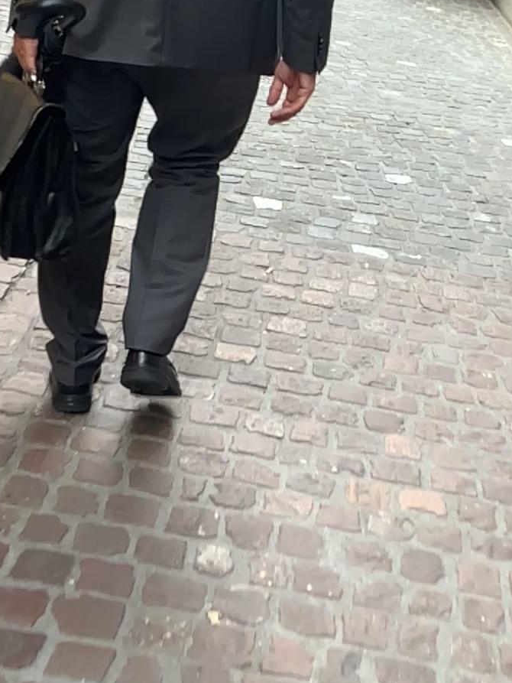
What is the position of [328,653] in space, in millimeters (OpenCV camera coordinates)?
(117, 496, 1998)

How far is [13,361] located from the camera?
272 centimetres

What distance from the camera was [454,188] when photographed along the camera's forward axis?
4.30 m

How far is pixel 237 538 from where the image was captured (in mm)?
2246

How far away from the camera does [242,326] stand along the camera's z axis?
122 inches

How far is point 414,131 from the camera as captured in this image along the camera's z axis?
4.81m

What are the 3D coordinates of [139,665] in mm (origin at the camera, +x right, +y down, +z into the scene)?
(-176, 488, 1907)

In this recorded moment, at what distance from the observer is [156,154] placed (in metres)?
2.36

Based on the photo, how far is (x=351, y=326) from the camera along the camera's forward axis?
3.19m

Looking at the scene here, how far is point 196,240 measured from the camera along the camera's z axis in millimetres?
2374

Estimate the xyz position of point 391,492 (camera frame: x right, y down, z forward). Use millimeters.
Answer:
(273, 302, 2471)

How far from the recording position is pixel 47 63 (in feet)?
7.20
